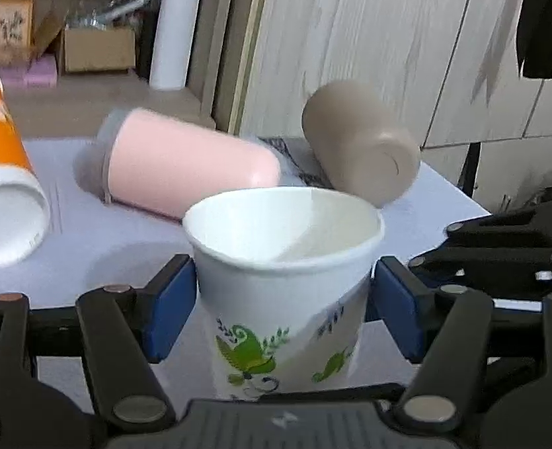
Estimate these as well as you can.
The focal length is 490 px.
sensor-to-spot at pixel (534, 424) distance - 5.6 cm
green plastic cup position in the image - no green plastic cup visible
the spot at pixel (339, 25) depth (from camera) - 66.4 cm
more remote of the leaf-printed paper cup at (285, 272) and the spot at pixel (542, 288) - the spot at pixel (542, 288)
